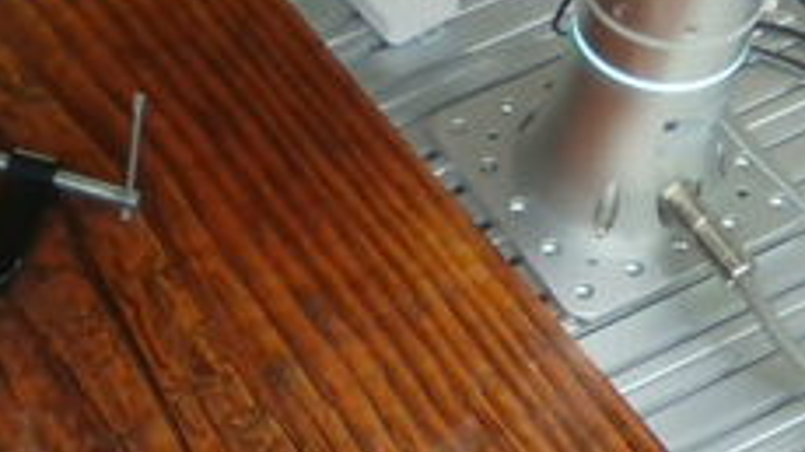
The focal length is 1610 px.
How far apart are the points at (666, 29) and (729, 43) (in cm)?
5.2
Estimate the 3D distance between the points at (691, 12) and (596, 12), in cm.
7.2
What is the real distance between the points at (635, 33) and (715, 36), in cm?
5.2
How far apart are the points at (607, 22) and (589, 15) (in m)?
0.021
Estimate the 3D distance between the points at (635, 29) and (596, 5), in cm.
3.5
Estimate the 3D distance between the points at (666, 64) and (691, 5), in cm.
5.5
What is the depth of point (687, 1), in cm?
103.5
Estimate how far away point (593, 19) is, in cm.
109.8
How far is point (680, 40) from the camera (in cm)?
106.4
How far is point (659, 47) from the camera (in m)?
1.073
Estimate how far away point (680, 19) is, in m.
1.048
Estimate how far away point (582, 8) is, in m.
1.110
